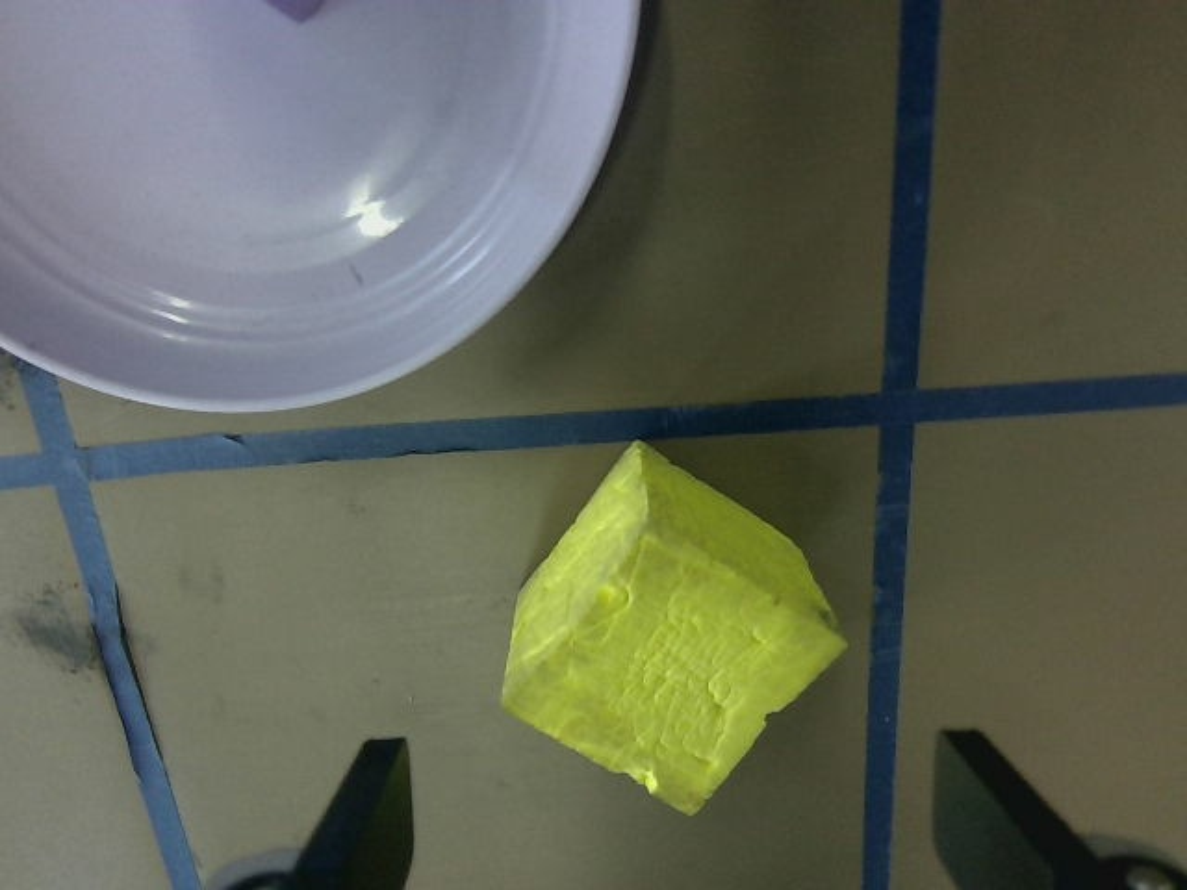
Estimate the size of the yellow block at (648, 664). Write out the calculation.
Physical size ≈ 8.2 cm
Opposite edges: (582, 754), (758, 518)
Size in the image = √((758 − 582)² + (754 − 518)²) = 294 px
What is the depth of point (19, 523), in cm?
25.2
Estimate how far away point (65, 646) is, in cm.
26.6
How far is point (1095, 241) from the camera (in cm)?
22.9
